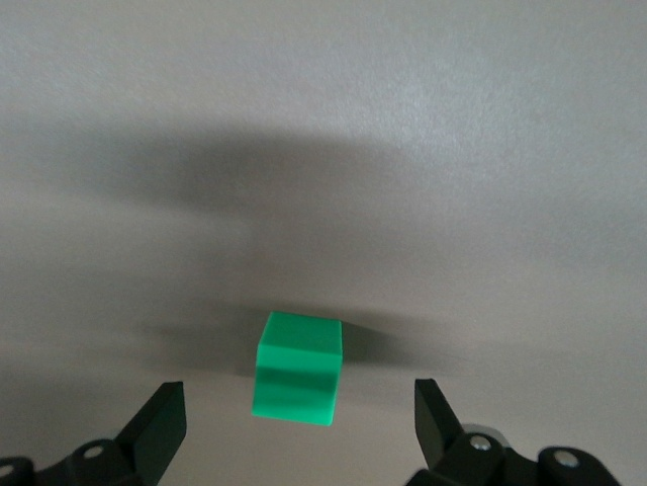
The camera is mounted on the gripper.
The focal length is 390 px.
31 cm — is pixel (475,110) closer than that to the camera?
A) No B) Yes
B)
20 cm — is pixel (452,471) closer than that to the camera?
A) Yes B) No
A)
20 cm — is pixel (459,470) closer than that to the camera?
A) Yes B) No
A)
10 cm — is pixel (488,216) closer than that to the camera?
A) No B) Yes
A)
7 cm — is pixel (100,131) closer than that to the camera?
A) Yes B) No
B)
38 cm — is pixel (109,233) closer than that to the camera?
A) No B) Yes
B)
